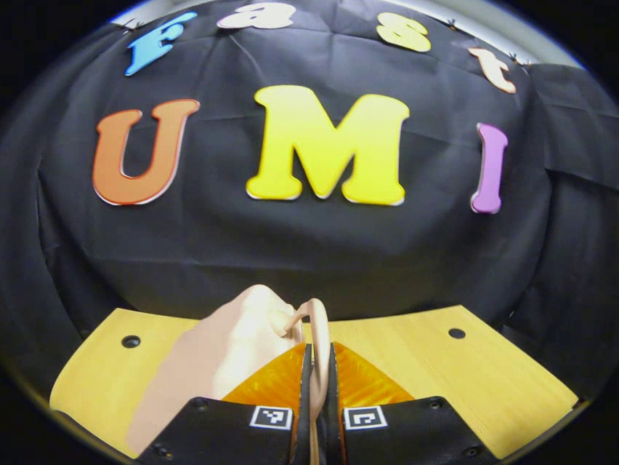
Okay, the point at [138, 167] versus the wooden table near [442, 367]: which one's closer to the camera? The wooden table near [442, 367] is closest.
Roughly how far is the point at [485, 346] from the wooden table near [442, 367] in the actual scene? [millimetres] The distance is about 172 mm.
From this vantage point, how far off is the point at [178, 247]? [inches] 18.1 in.
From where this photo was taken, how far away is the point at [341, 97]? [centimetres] Looks like 42.3 cm.
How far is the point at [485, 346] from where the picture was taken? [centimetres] The camera is 39.2 cm from the point at [485, 346].
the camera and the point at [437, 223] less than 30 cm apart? nope
